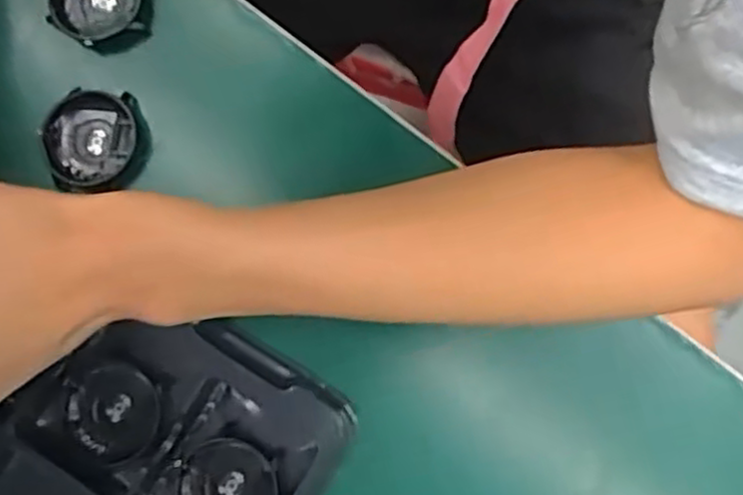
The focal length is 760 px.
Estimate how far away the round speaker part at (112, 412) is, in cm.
32.8
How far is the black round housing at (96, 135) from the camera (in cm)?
35.5
